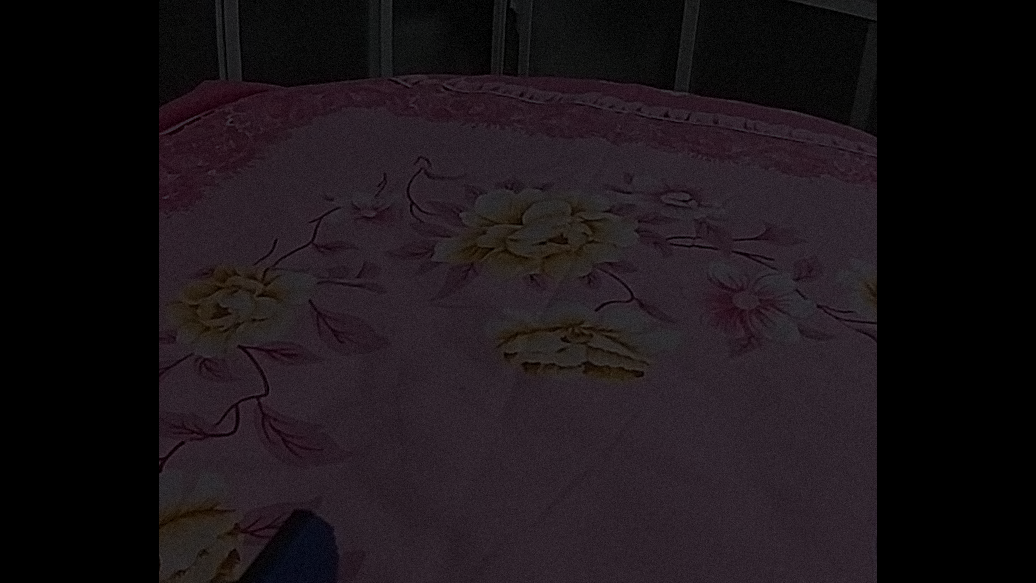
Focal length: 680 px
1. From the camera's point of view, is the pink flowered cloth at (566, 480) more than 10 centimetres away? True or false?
true
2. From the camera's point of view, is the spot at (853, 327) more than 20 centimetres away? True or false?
true
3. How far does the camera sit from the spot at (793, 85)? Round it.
144 centimetres from the camera.
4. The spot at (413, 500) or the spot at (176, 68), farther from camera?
I think the spot at (176, 68).
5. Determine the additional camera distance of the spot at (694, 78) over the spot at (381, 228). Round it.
114 centimetres more distance.
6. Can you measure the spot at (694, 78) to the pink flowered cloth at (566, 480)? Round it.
Estimated: 155 centimetres.
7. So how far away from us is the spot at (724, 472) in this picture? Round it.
Maybe 27 centimetres.
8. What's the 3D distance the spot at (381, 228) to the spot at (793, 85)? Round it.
Approximately 129 centimetres.
